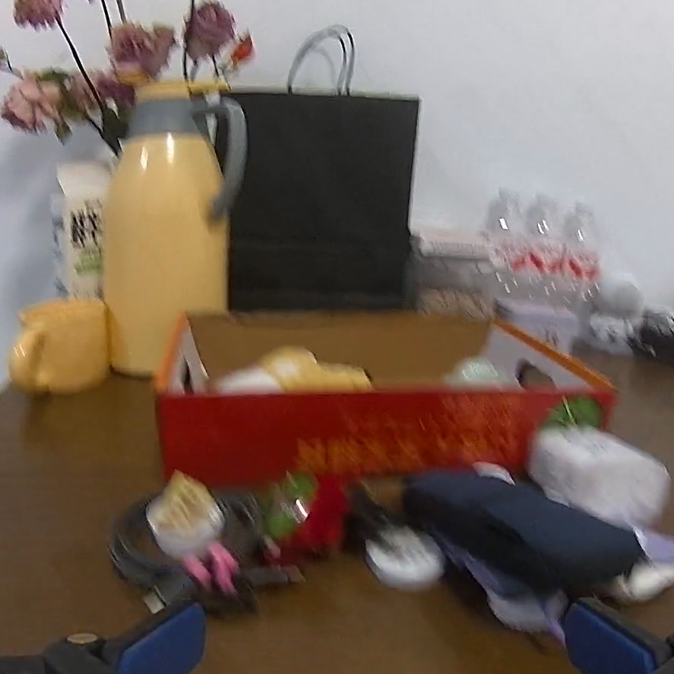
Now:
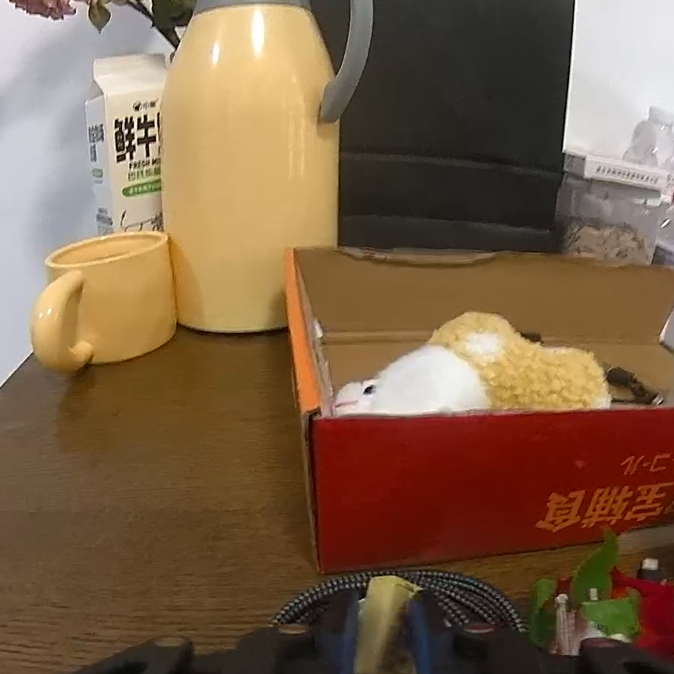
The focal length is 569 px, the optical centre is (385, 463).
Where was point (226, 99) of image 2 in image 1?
[145, 206]
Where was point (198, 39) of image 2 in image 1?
[129, 158]
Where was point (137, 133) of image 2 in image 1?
[87, 224]
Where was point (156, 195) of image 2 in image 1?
[98, 273]
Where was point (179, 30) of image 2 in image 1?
[121, 142]
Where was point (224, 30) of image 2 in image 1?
[147, 151]
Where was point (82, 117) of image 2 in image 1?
[48, 207]
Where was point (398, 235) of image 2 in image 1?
[280, 305]
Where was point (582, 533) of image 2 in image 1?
[334, 475]
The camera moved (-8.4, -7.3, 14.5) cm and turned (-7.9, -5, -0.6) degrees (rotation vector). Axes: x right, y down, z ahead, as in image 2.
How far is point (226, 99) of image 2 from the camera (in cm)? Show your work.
Match in image 1: (145, 206)
Lens distortion: too large to triangulate
Depth ~ 31.4 cm
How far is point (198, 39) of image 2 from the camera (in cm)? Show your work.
Match in image 1: (129, 158)
Lens distortion: too large to triangulate
Depth ~ 29.9 cm
